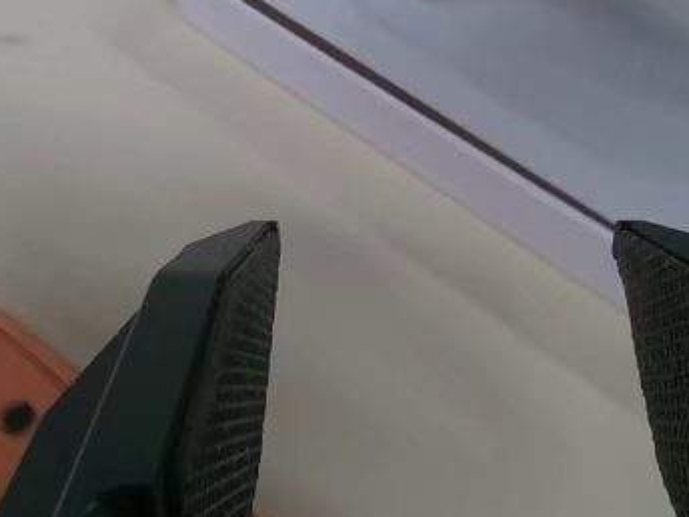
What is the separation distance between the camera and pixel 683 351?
8.2 centimetres

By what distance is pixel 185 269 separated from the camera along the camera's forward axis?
0.08 meters

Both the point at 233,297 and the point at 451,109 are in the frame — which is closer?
the point at 233,297

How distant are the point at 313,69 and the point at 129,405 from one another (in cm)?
13.6

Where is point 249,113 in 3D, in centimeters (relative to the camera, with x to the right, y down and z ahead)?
(-2.3, -3.6, 19.1)

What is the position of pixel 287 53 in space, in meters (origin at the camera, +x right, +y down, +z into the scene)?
(-0.014, -0.051, 0.191)

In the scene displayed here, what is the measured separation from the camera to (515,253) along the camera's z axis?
0.574ft

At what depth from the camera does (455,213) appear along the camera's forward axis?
0.18m

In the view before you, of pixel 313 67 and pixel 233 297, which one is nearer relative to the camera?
pixel 233 297

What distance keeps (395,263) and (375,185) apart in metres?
0.02

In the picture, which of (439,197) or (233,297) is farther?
(439,197)

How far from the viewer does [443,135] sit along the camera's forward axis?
0.594ft

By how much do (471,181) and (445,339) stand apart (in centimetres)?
3.9

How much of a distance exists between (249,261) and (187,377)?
0.87 inches

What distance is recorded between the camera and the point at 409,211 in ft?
0.59

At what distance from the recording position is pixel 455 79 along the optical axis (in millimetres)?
192

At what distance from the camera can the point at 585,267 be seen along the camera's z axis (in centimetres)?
17.1

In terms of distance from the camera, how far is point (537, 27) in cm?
20.0

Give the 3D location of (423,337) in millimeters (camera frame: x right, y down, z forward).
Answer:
(16, 16, 164)

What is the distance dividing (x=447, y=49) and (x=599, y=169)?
49 millimetres

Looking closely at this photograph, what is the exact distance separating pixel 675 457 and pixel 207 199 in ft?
0.40
